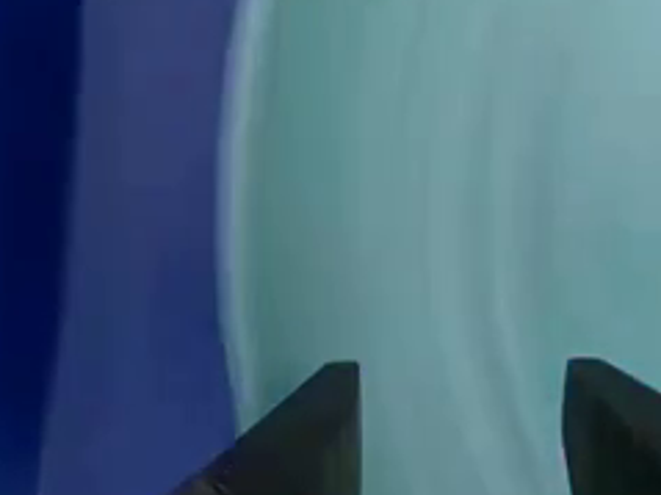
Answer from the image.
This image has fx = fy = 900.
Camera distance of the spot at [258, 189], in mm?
133

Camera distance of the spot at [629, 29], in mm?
131

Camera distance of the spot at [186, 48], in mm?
139

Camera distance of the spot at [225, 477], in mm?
73

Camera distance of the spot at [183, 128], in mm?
139

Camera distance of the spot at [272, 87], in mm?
132

